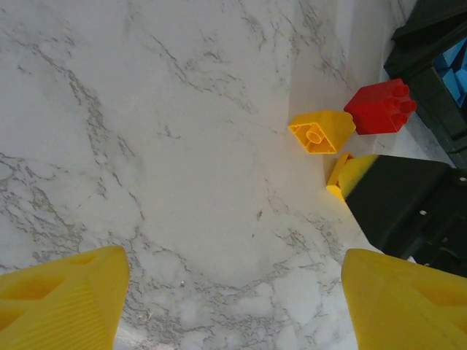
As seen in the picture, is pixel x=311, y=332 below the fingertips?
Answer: yes
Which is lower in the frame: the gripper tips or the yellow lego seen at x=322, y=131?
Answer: the gripper tips
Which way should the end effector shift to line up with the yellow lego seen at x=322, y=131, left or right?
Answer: right
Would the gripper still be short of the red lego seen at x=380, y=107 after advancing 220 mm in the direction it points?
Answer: no
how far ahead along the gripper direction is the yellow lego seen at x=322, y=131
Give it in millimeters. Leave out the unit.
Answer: 125
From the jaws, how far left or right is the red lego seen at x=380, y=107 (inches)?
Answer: 4.5 right
